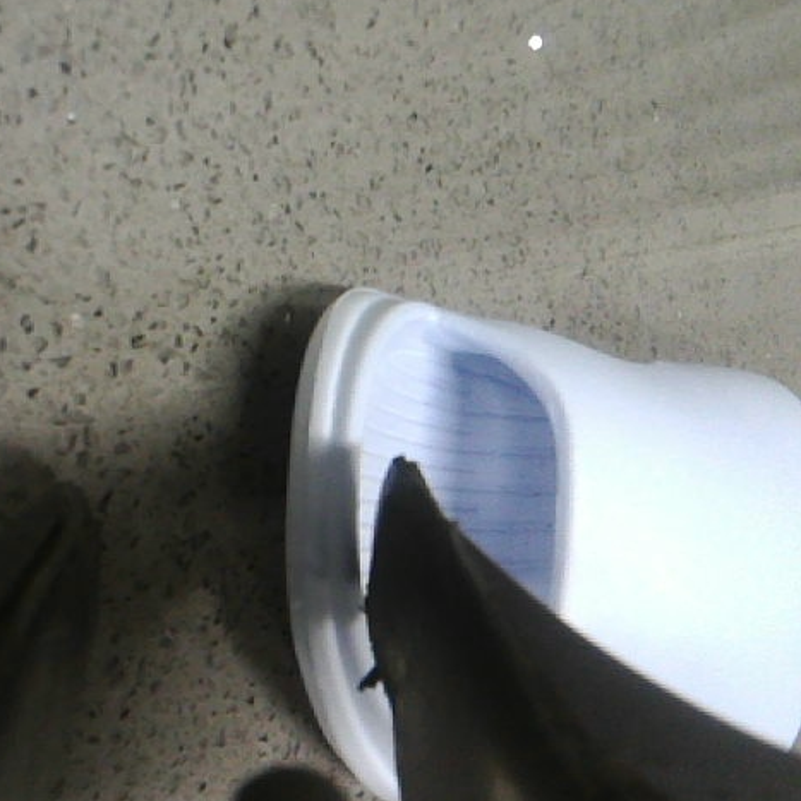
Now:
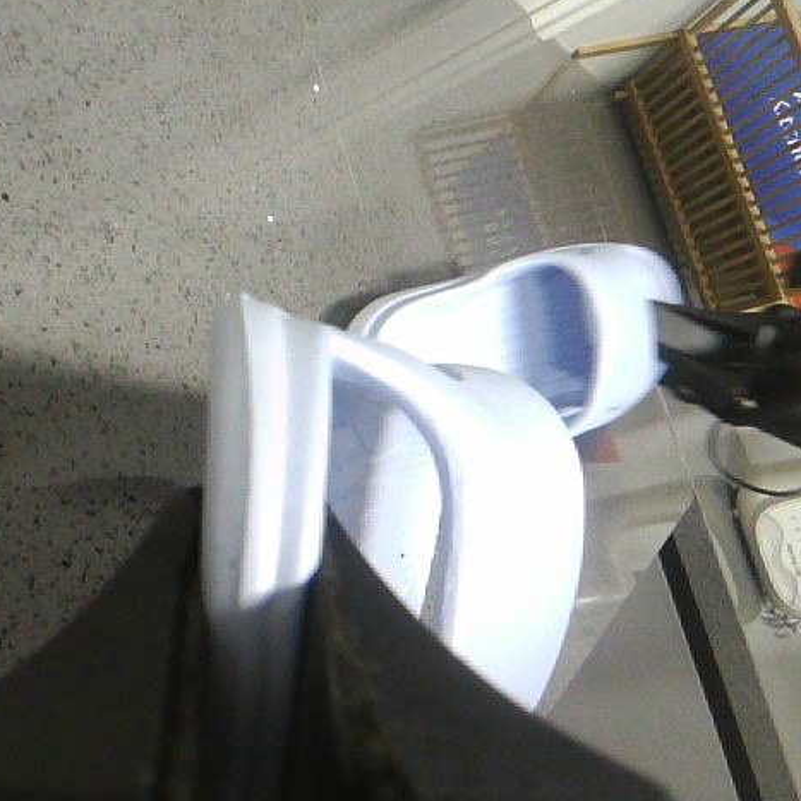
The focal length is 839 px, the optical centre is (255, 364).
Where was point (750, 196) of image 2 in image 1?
out of view
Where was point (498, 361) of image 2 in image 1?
out of view
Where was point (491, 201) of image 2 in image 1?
out of view
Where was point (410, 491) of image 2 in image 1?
out of view
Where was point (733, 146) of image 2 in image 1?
out of view
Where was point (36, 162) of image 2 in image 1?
[698, 286]
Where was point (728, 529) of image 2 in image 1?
out of view
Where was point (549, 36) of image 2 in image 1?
out of view
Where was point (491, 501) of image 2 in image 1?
out of view
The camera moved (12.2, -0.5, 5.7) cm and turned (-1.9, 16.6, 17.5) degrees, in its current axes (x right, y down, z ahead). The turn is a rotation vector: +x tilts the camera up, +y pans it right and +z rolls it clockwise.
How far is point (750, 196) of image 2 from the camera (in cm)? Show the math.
Same point in image 1: out of view, so can't triangulate
Depth by eye ≈ 122.4 cm
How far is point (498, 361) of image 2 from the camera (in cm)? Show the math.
Same point in image 1: out of view, so can't triangulate
Depth by eye ≈ 45.5 cm
